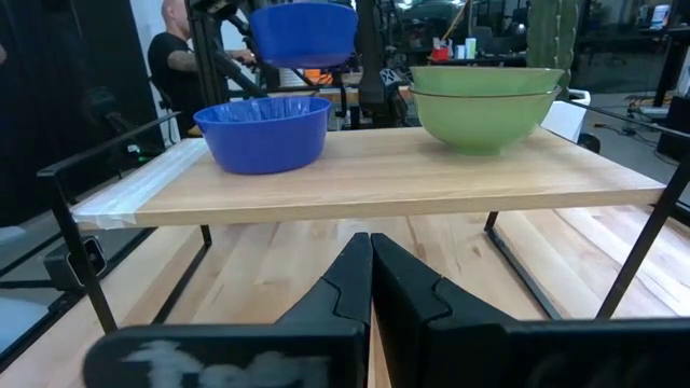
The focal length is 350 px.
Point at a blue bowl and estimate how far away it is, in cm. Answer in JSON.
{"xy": [264, 133], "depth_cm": 26.7}
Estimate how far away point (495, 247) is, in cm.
41.9
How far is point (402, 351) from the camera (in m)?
0.07
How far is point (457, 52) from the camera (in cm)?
338.1
